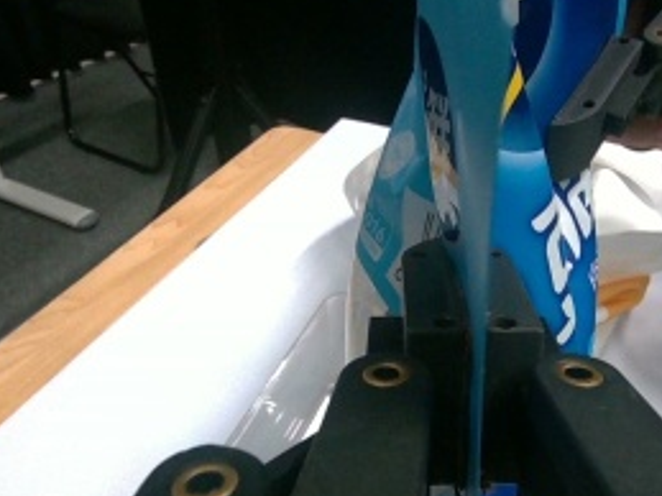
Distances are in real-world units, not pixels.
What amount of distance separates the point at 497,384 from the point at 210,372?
34.6 centimetres

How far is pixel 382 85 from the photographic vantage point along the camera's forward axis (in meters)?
1.533

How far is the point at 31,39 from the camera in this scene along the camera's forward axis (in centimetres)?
219.0

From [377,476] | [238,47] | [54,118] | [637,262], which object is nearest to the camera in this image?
[377,476]

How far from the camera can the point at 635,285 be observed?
37.4 centimetres

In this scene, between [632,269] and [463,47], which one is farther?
[632,269]

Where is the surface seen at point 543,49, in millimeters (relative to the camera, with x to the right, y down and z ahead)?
(59, -55, 150)

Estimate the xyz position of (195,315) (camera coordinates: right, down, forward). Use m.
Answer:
(-0.102, 0.052, 0.438)

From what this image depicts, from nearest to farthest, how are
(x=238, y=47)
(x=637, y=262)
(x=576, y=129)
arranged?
(x=576, y=129), (x=637, y=262), (x=238, y=47)

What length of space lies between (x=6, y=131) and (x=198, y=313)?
1.900 metres

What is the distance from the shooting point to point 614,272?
36.5 centimetres

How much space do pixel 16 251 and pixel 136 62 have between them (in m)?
0.994

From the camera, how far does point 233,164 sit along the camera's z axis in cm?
65.3

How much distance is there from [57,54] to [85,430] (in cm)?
226.9

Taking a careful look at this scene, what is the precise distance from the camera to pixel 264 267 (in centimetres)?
48.3

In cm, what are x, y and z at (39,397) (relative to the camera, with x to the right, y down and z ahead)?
(-18.9, 9.9, 38.4)

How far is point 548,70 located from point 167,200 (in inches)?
59.51

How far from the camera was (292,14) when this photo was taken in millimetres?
1518

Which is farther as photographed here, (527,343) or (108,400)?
(108,400)

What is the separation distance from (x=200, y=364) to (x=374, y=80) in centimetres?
127.2

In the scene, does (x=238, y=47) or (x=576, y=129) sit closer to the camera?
(x=576, y=129)

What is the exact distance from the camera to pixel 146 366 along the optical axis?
0.401m

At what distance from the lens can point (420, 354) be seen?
76 mm
